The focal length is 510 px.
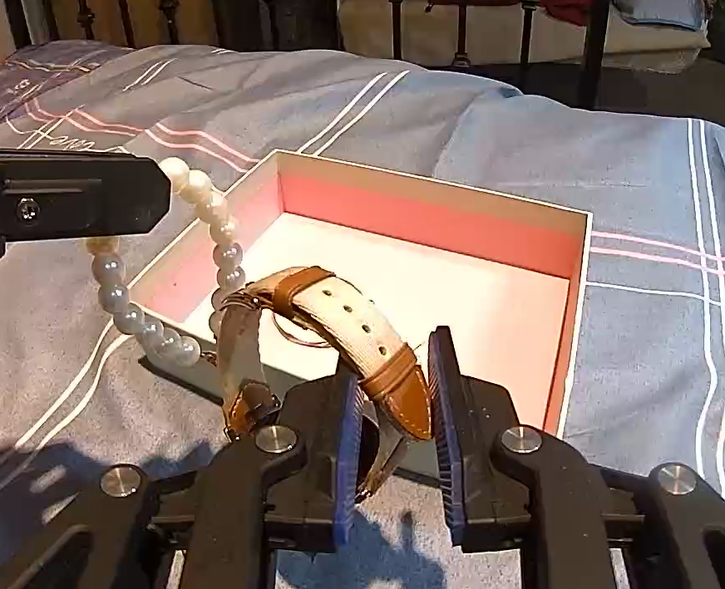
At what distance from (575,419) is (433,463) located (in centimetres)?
7.5

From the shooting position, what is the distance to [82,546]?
60mm

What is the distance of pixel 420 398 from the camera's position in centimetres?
10.8

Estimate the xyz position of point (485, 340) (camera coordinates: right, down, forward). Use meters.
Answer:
(0.063, 0.025, 0.263)

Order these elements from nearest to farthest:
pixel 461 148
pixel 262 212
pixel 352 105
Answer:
pixel 262 212, pixel 461 148, pixel 352 105

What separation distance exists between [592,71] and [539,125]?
48.9 cm

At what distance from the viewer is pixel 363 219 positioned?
32.2 cm

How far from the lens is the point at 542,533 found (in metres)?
0.062

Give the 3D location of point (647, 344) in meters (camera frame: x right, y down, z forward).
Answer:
(0.151, 0.032, 0.245)

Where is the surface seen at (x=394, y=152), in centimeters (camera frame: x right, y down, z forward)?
(2.5, -11.0, 38.8)

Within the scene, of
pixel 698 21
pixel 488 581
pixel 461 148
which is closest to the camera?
pixel 488 581

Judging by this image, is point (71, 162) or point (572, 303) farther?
point (572, 303)

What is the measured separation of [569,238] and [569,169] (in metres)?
0.115

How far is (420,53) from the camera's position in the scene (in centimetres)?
120.4

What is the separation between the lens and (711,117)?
137.0 centimetres

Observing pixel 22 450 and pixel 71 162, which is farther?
pixel 22 450

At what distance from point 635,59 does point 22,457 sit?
4.775ft

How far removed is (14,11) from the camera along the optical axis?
2.850 feet

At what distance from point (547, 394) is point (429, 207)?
0.128 m

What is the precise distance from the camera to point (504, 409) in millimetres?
93

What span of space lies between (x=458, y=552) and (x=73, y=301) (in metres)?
0.252

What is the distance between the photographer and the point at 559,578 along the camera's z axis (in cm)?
5.4
